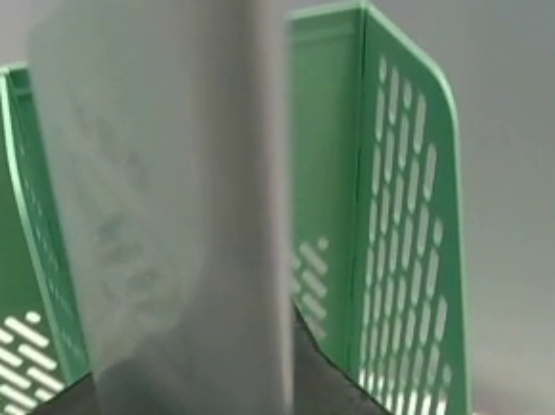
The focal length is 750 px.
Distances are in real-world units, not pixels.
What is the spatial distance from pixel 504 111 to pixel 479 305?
13.8 centimetres

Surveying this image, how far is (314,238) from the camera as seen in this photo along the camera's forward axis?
1.311 ft

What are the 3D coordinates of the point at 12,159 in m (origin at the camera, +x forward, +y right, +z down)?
(0.255, -0.091, -0.016)

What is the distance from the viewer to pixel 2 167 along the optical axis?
0.32 metres

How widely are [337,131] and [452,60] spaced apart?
0.07 meters

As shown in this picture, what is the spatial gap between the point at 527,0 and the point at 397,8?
0.211ft

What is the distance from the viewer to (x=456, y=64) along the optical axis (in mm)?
383

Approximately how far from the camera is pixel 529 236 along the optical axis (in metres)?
0.42

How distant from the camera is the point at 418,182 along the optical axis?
32.3 cm

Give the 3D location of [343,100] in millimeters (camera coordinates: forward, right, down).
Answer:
(350, 30, -49)

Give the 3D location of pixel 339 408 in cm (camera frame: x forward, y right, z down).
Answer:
(8.5, 0.7, 2.3)

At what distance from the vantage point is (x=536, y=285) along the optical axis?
1.441ft

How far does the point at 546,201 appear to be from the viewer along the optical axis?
1.327 feet

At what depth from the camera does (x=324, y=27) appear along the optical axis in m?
0.33

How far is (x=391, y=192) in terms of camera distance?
35.4 centimetres
